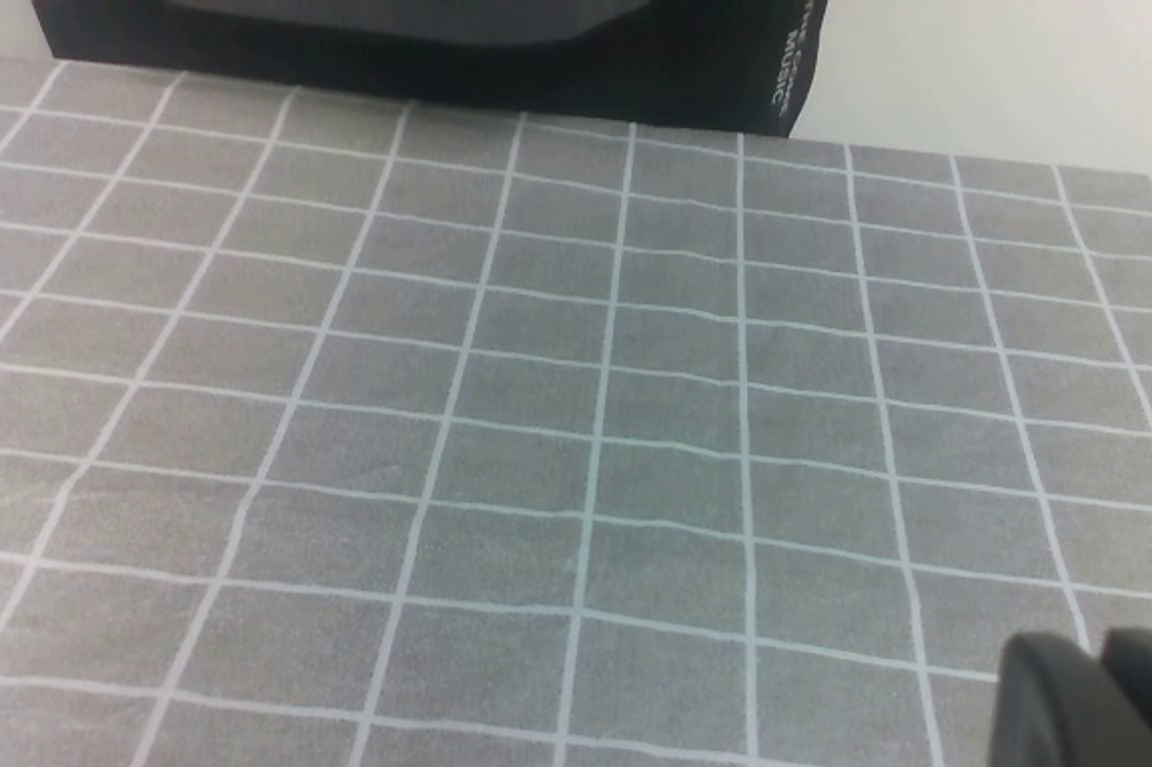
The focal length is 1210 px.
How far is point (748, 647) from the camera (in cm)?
41.0
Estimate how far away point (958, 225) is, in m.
0.661
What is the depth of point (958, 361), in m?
0.559
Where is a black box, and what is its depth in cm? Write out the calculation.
Pixel: (441, 51)
Endpoints: (171, 69), (814, 69)
Apparent size = 814 − 171 = 643 px
Real size ≈ 35.8 cm
Distance from the camera = focal length × real size / apparent size = 1210 × 35.8 / 643 = 67.4 cm
